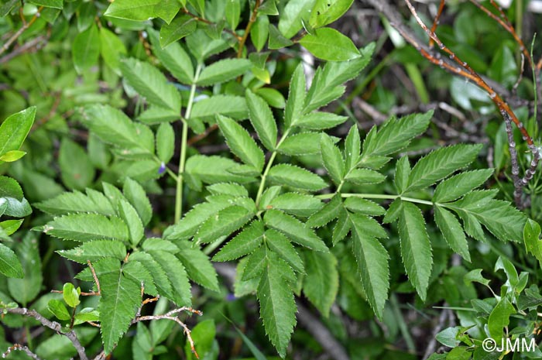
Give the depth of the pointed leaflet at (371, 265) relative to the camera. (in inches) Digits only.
17.1
